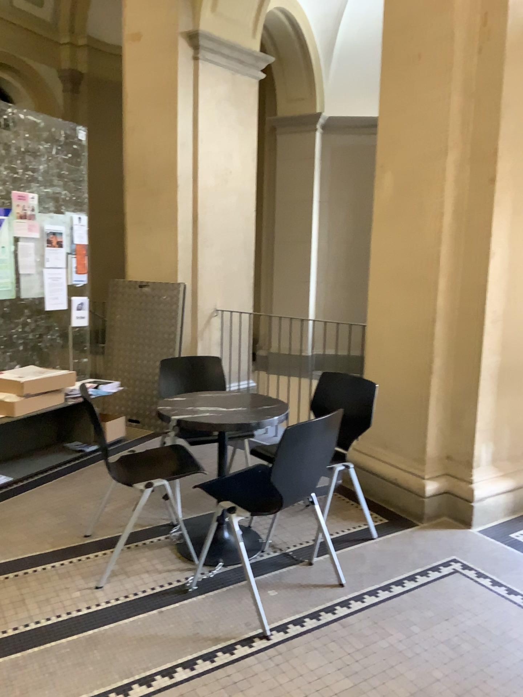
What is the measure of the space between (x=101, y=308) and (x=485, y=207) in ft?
10.2

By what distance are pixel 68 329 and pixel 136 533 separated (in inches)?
78.7

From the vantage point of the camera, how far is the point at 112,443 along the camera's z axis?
4340mm

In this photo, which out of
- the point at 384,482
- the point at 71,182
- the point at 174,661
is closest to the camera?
the point at 174,661

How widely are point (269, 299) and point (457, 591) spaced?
9.57 ft

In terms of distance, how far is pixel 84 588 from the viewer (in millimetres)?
2486

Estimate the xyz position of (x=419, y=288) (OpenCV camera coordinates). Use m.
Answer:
(0.90, -0.33, 3.34)

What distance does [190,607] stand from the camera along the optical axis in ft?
7.84

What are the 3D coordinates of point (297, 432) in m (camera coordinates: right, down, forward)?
(0.13, 0.34, 2.27)

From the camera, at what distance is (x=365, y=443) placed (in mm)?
3631

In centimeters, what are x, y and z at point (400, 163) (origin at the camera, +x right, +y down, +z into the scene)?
(79, -105, 334)

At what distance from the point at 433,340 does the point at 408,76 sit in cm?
149

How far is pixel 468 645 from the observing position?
86.1 inches

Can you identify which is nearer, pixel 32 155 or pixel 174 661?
pixel 174 661

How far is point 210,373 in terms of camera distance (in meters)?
3.66

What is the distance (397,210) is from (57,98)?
267 centimetres

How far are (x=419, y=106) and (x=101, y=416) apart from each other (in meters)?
3.06

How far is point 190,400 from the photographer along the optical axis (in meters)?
3.07

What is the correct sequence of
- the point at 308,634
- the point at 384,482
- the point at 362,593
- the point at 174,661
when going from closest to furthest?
the point at 174,661, the point at 308,634, the point at 362,593, the point at 384,482

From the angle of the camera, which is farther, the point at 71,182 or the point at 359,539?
the point at 71,182

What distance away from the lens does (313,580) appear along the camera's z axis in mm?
2607

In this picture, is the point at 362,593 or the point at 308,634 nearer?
the point at 308,634

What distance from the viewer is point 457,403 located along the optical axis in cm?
332
